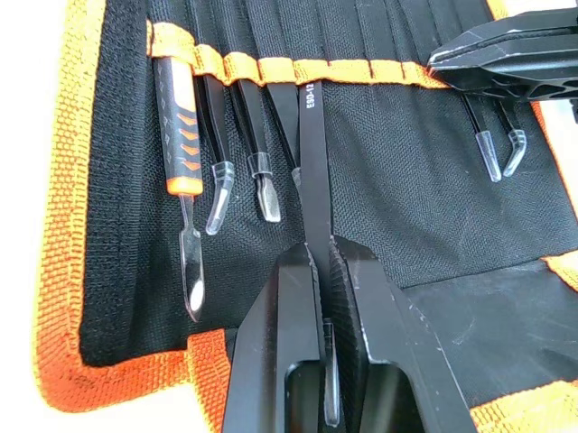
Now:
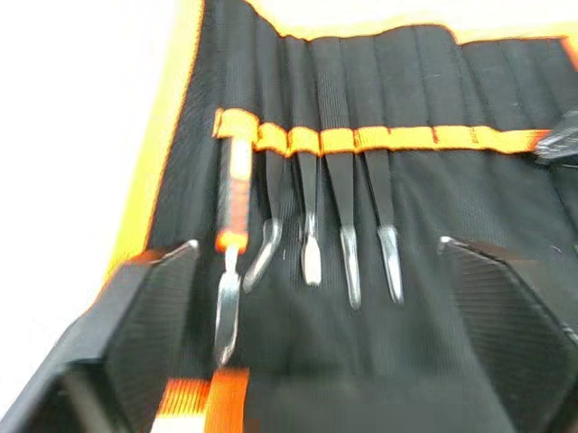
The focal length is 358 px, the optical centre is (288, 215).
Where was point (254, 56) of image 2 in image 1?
out of view
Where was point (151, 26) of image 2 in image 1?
out of view
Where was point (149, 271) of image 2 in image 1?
on the gripper
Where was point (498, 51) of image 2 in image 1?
out of view
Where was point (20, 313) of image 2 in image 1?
out of view
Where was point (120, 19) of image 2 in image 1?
out of view
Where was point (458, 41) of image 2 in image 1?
out of view
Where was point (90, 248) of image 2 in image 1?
out of view
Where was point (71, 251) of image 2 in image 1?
out of view
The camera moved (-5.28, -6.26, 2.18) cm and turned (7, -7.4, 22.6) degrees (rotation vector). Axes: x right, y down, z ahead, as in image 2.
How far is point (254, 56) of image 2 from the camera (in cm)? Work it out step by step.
Same point in image 1: out of view, so can't triangulate
Depth by eye ≈ 14.8 cm
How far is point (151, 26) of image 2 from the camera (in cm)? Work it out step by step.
Same point in image 1: out of view, so can't triangulate
Depth by eye ≈ 17.6 cm
